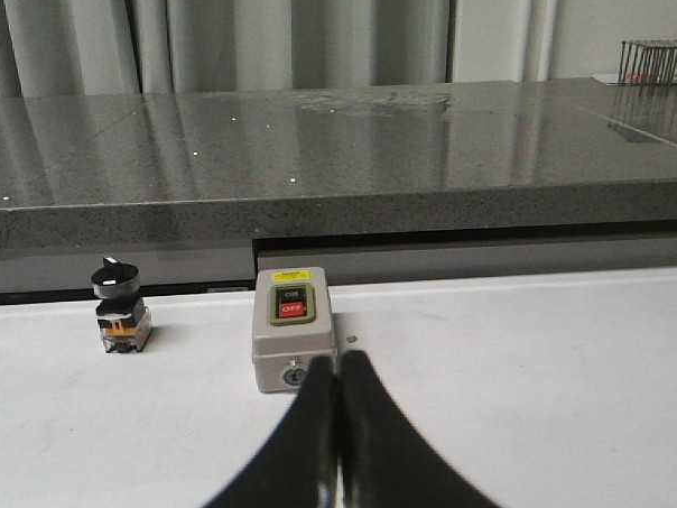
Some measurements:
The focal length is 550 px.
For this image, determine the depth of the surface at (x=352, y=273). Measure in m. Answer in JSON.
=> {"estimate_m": 0.552}
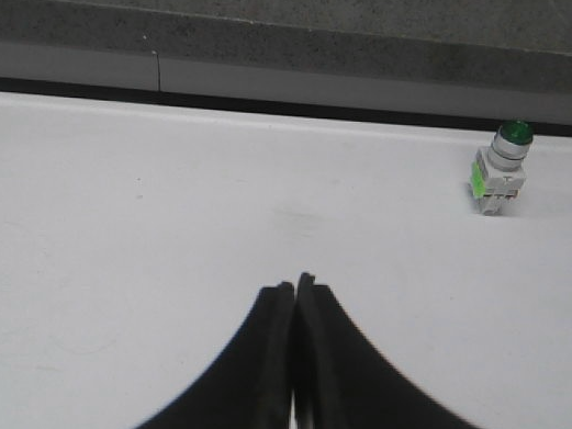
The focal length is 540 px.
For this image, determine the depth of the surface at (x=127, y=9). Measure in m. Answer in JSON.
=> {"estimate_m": 0.429}
